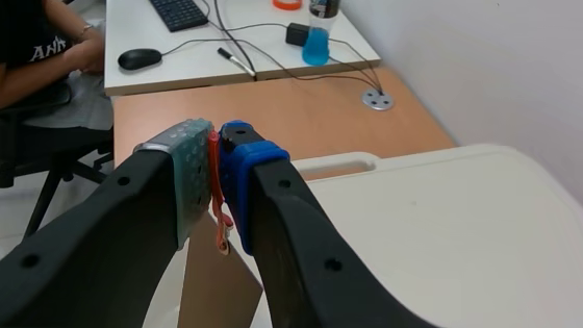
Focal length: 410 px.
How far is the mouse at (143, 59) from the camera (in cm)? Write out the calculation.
Real size ≈ 9.7 cm
Endpoints: (119, 59), (160, 59)
Size in the image = 160 - 119 = 41 px
Distance = focal length · real size / size in the image = 410 · 9.7 / 41 = 97.0 cm
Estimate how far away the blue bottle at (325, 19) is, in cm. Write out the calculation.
Real size ≈ 5.9 cm
Endpoints: (310, 16), (335, 21)
Size in the image = √((335 - 310)² + (21 - 16)²) = 25 px
Distance = focal length · real size / size in the image = 410 · 5.9 / 25 = 96.8 cm
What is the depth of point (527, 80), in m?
0.677
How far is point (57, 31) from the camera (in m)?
1.132
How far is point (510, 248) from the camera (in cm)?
43.5
